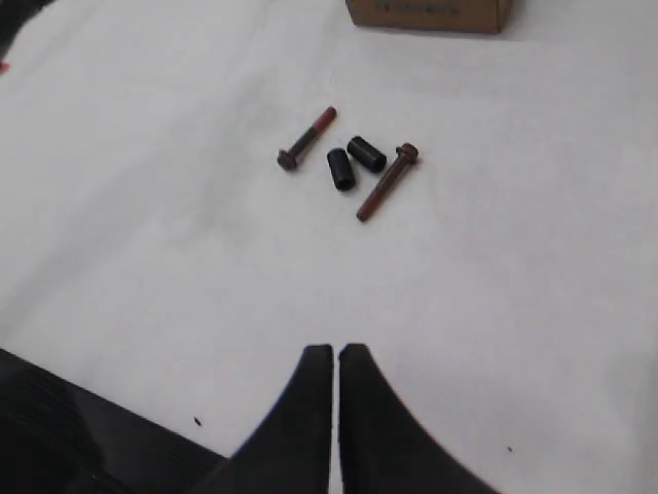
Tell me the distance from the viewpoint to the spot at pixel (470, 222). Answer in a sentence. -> It's roughly 386 mm from the lens.
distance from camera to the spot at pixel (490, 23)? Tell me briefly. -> Estimated at 457 mm.
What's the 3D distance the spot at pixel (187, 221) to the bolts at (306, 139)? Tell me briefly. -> roughly 135 mm
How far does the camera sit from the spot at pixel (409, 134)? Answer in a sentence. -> It's roughly 442 mm from the lens.
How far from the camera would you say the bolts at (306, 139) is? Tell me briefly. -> About 466 mm from the camera.
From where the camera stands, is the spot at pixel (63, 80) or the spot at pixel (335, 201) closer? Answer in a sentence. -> The spot at pixel (335, 201) is closer.
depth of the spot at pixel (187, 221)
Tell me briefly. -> About 472 mm from the camera.
